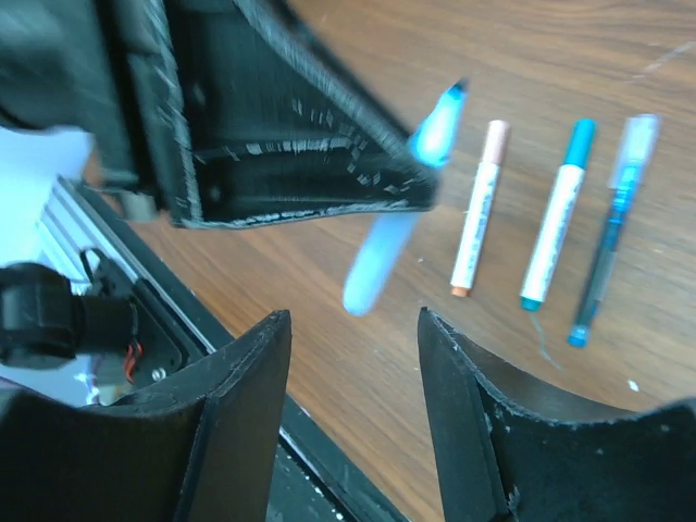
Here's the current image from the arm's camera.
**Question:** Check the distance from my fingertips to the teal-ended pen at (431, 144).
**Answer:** 6.4 cm.

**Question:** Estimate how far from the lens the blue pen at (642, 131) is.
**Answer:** 24.7 cm.

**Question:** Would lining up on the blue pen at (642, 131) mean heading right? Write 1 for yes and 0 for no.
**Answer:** 1

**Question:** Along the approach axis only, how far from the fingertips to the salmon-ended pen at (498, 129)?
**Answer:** 17.6 cm.

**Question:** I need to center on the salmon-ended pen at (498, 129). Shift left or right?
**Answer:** Right.

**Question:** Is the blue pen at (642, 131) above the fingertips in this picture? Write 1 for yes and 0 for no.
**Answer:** 1.

